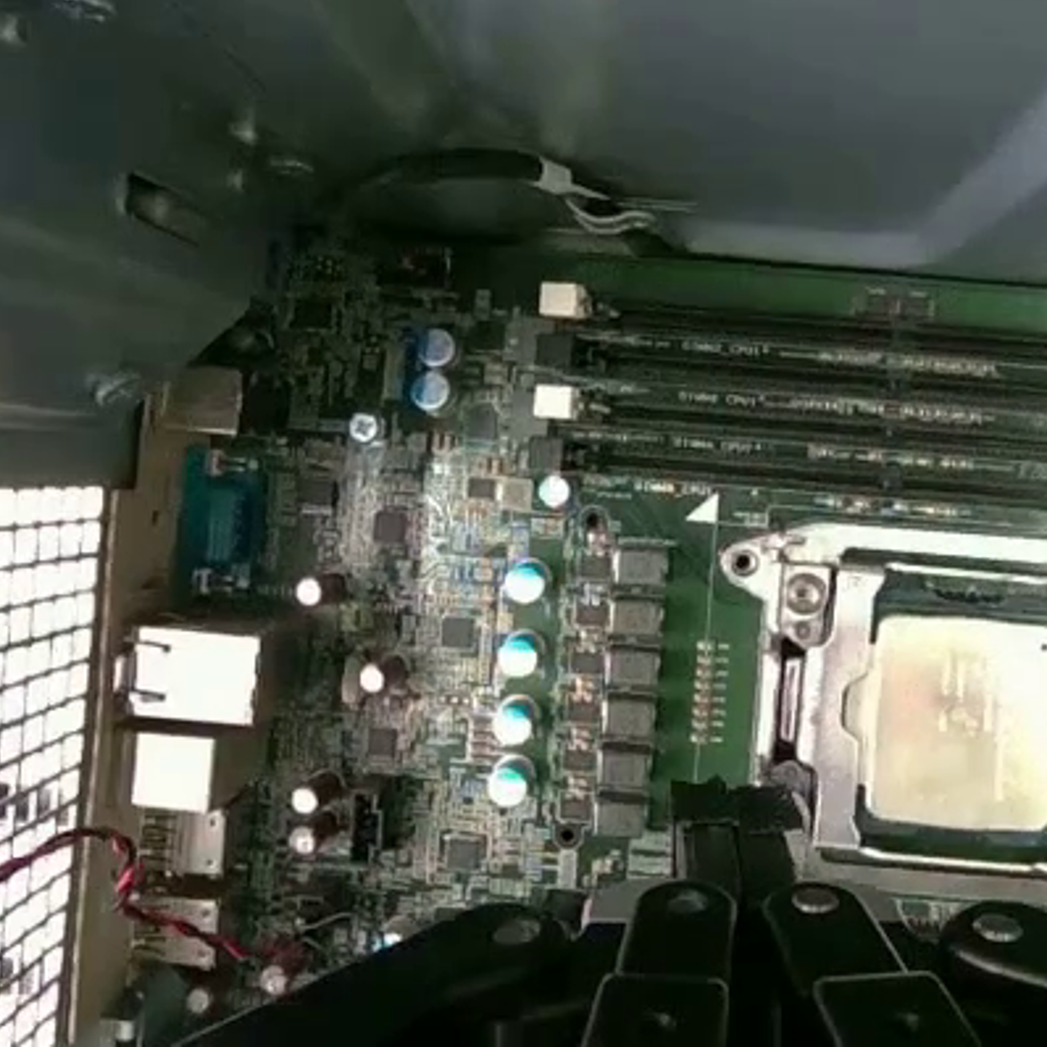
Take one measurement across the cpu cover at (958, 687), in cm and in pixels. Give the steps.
Actual size ~ 7.3 cm
Edges: (942, 895), (970, 536)
Apparent size = sqrt((970 - 942)**2 + (895 - 536)**2) = 360 px
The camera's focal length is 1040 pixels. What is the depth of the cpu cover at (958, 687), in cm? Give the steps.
Distance from the camera = focal length * actual size / apparent size = 1040 * 7.3 / 360 = 21.1 cm
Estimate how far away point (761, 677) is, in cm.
21.3
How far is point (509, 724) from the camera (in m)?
0.21
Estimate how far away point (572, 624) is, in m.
0.22
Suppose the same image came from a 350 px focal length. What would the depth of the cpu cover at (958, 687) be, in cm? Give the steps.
Distance from the camera = focal length * actual size / apparent size = 350 * 7.3 / 360 = 7.1 cm
